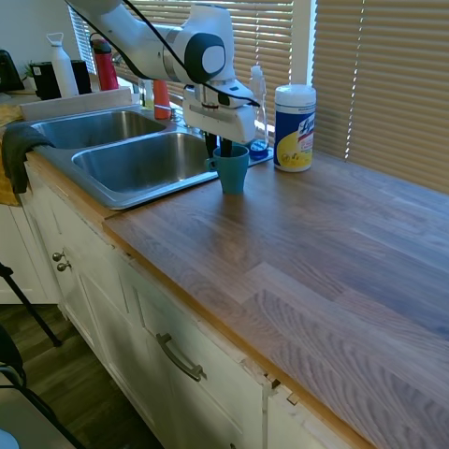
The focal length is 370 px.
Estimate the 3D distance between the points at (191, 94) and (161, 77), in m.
0.141
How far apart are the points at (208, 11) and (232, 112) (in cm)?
18.0
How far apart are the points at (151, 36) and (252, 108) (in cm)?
22.7
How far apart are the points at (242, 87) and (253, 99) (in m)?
0.034
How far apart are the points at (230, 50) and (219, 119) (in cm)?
13.9
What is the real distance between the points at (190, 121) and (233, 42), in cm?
21.3
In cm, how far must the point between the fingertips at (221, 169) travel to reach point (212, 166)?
2.2
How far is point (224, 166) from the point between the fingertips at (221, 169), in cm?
3.5
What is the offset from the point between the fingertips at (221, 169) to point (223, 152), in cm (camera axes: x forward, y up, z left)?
-5.2, 3.3, -1.1
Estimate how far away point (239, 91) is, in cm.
74.5
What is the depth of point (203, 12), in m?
0.657
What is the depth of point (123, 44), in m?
0.634
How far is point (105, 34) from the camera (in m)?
0.600
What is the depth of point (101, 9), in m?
0.478
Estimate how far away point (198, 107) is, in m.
0.822
